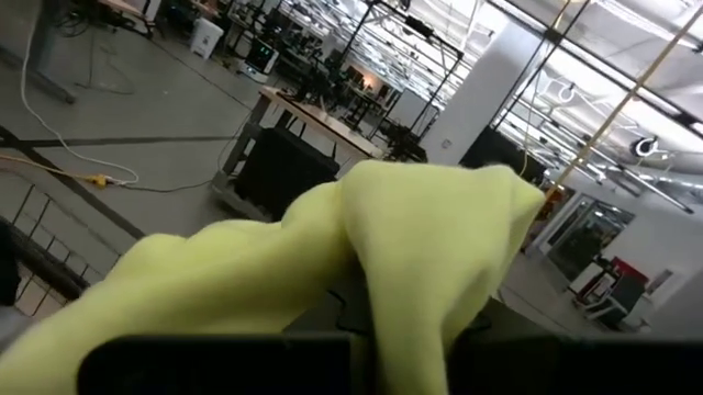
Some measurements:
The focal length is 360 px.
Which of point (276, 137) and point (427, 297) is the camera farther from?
Between point (276, 137) and point (427, 297), the one lying at greater depth is point (276, 137).
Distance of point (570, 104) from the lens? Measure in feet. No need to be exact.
The distance from the camera to point (570, 104) is 14 feet.
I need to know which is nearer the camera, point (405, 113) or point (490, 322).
Between point (490, 322) and point (405, 113), the nearer to the camera turns out to be point (490, 322).
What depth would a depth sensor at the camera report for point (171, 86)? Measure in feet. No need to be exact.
The distance from the camera to point (171, 86) is 13 feet.
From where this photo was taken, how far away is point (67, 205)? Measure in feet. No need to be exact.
The estimated depth of point (67, 205) from the camera is 6 feet.
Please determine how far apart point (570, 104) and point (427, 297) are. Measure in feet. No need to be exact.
Straight-line distance, point (570, 104) to point (427, 297): 17 feet.
